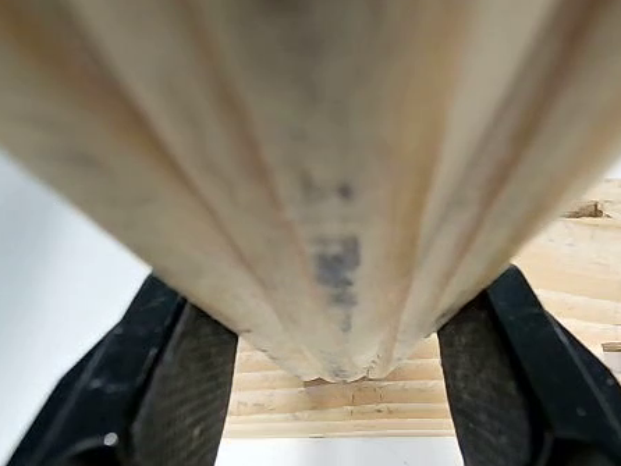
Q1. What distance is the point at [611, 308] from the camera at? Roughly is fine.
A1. 0.18 m

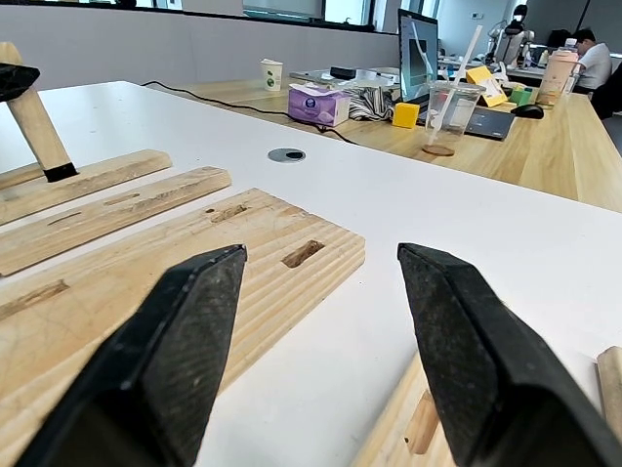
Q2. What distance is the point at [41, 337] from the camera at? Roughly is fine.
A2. 0.15 m

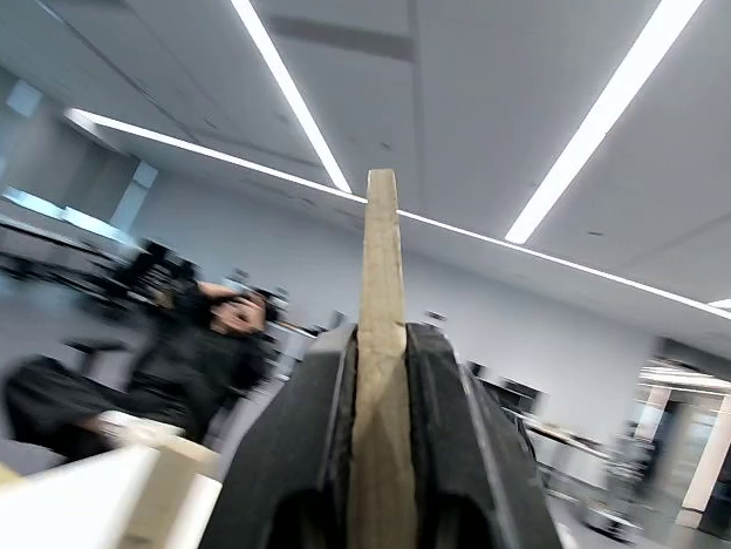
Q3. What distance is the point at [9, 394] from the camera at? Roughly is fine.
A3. 0.95 m

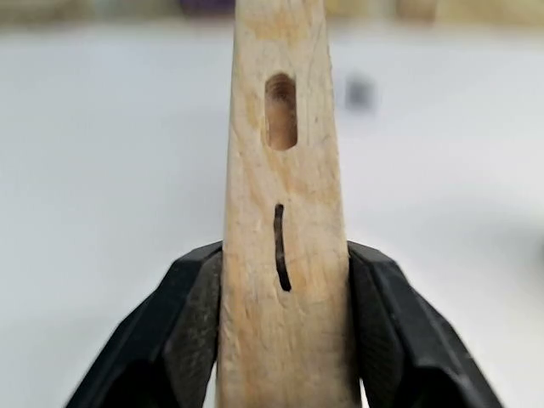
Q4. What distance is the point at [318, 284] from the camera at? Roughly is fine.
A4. 0.08 m

